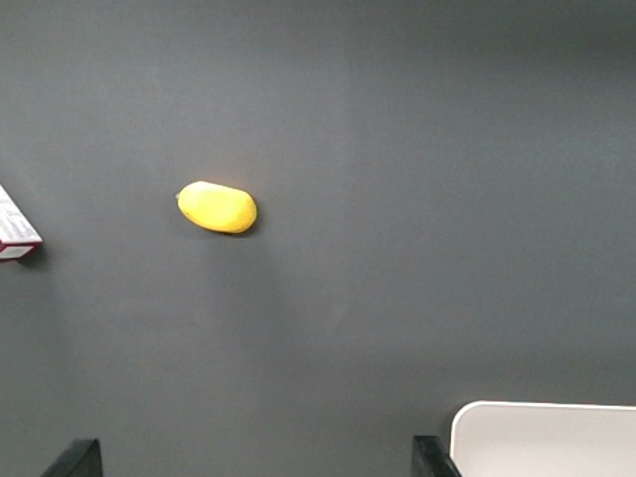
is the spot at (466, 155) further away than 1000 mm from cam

no

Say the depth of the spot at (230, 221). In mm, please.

551 mm

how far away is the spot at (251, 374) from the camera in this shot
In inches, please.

23.2 in

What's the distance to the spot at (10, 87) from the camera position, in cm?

57.3 cm

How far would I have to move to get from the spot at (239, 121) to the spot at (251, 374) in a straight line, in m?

0.280 m

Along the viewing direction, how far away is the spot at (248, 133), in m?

0.579 m

